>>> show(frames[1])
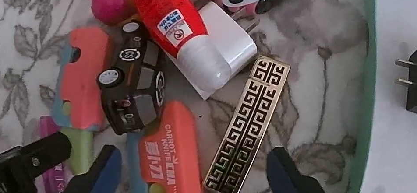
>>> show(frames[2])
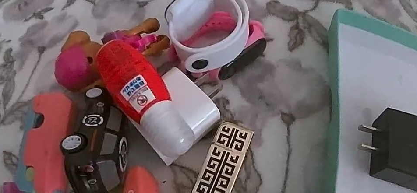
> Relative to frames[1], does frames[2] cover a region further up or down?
up
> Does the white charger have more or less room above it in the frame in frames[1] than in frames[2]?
less
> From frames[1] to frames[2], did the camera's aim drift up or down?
up
